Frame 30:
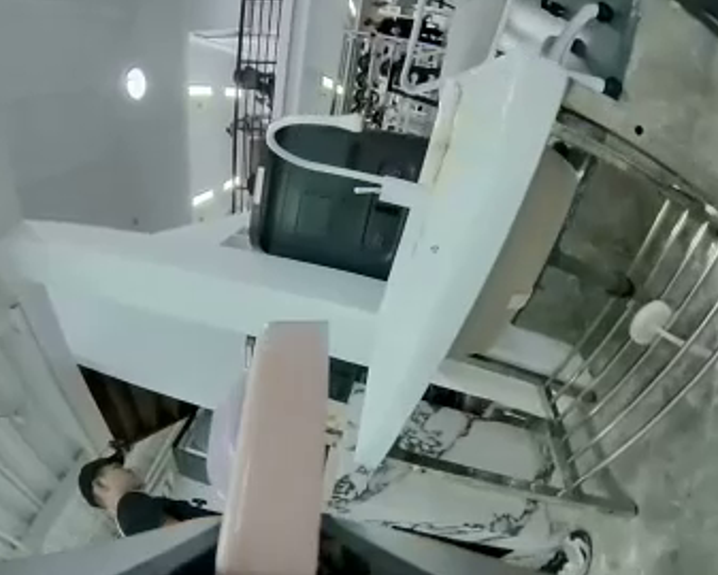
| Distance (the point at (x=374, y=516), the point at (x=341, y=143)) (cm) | 121.5 |
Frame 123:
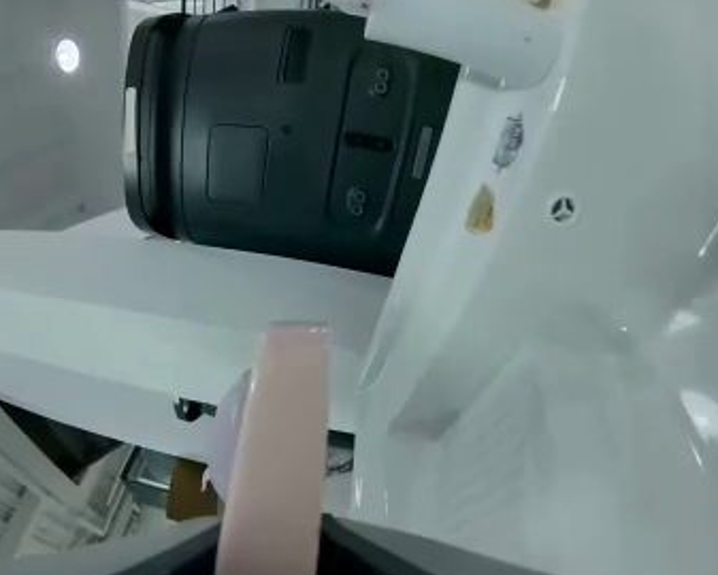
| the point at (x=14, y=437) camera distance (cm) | 114.8 |
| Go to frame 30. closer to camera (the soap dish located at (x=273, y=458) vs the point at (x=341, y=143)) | soap dish located at (x=273, y=458) |
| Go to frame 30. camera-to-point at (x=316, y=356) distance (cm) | 10.2 |
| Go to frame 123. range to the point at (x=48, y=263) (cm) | 48.6 |
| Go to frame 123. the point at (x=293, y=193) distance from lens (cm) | 65.9 |
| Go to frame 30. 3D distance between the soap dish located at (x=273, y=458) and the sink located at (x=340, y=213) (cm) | 118.1 |
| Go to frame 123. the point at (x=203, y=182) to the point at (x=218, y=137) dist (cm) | 9.9 |
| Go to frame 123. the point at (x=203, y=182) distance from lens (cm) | 64.2 |
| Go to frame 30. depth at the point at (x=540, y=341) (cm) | 118.4 |
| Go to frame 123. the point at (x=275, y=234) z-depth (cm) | 69.4 |
